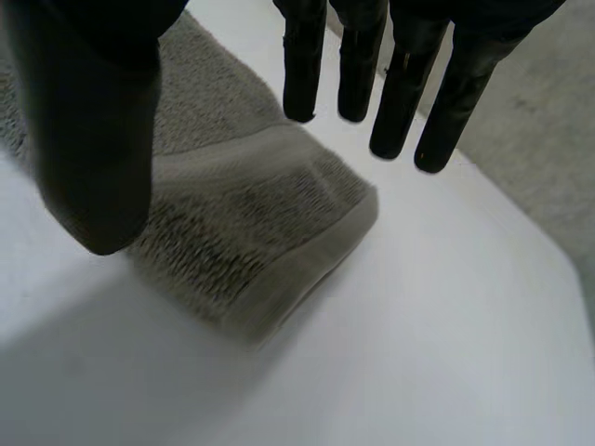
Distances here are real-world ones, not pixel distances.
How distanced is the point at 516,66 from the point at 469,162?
14.8 centimetres

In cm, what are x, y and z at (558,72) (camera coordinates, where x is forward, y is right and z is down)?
(50.1, 36.5, -20.3)

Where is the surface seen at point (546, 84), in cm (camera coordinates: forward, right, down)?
(51.3, 35.6, -19.2)

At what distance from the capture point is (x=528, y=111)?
53.4cm

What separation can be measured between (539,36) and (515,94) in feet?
0.252

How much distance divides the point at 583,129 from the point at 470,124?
5.73 inches

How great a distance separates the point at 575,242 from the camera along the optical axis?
0.564 m

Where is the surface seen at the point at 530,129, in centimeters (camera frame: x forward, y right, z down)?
(54.2, 35.2, -13.5)

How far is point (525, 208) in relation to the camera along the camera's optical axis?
583 millimetres

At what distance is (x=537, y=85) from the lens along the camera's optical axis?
517 millimetres

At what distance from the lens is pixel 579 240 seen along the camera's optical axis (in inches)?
22.05

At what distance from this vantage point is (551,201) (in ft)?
1.841

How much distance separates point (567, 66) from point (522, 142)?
111 mm

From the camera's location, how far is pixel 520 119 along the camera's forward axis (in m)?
0.543

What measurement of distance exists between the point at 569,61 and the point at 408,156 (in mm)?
258

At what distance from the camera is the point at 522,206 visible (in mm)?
584

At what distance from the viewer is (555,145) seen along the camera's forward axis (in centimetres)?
53.3
